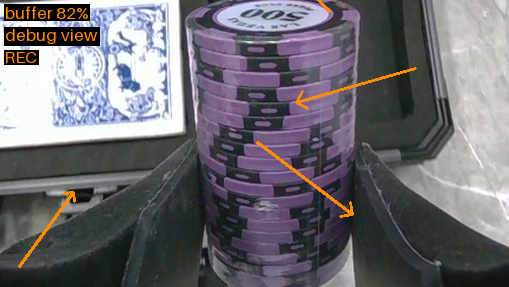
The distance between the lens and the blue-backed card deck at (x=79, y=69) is 231 mm.
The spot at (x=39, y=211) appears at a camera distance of 269 mm.
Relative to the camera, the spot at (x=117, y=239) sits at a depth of 82 mm.
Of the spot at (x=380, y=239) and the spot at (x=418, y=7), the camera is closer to the spot at (x=380, y=239).
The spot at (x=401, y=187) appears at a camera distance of 108 mm.
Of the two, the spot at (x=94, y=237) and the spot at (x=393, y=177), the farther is the spot at (x=393, y=177).
